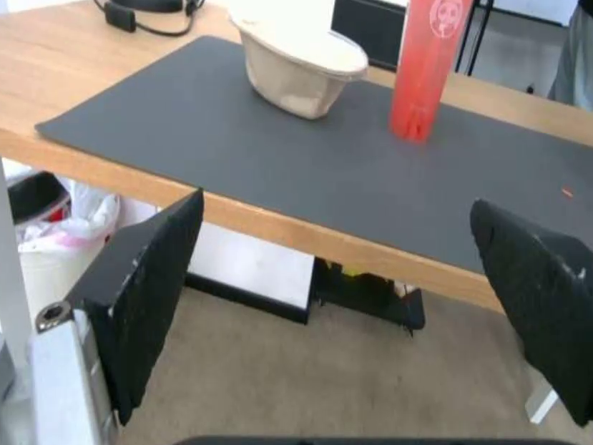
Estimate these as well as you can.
Give a pixel on the bowl, and its distance along the optical axis in metres. Don't guess: give NOT_FOUND if it isn't shown.
(302, 71), 0.385 meters

Distance of the spot at pixel (154, 31) from the lens? Report lengths in metres.
0.542

